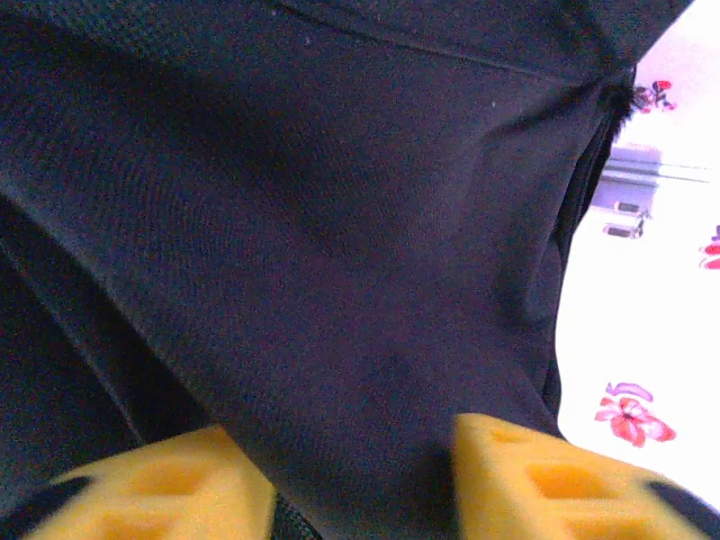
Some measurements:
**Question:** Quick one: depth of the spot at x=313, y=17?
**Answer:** 8.6 centimeters

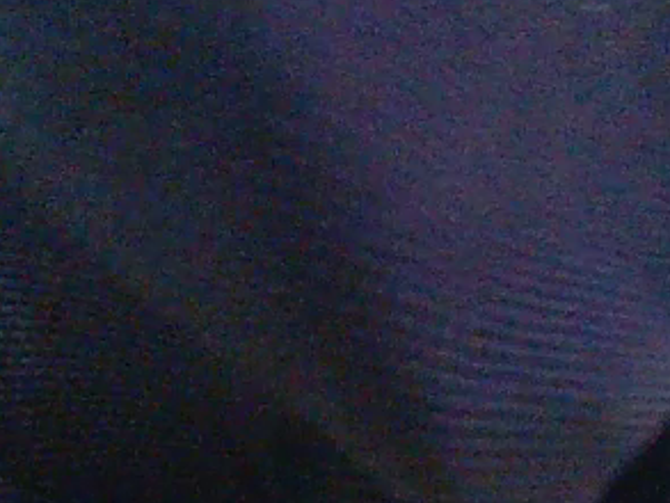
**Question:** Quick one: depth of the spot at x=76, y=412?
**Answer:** 8.2 centimeters

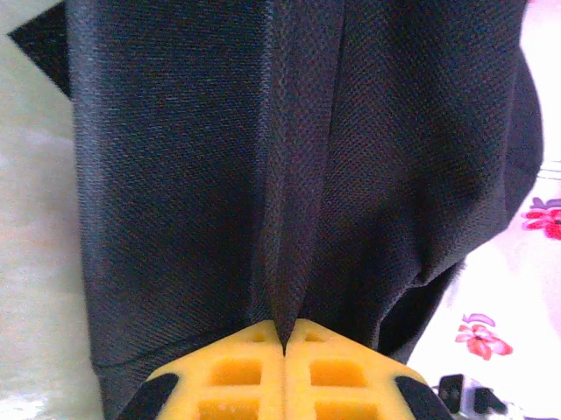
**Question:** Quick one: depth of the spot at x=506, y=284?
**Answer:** 68.6 centimeters

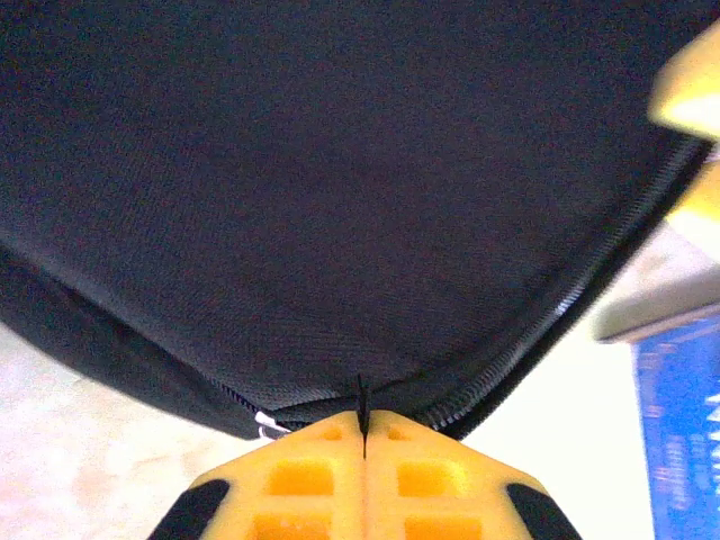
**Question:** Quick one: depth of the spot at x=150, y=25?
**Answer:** 13.9 centimeters

